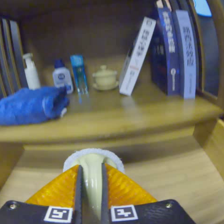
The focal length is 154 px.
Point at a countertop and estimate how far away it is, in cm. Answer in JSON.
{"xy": [118, 118], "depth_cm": 29.7}
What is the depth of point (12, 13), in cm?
36.0
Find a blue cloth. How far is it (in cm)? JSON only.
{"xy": [30, 105], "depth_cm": 30.5}
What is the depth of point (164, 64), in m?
0.348
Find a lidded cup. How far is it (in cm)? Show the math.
Pixel: (104, 77)
Edges: (92, 77), (117, 77)
Apparent size = 117 − 92 = 25 px
Real size ≈ 7.5 cm
Distance from the camera = focal length × real size ÷ apparent size = 154 × 7.5 ÷ 25 = 46.2 cm
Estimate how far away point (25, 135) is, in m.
0.279
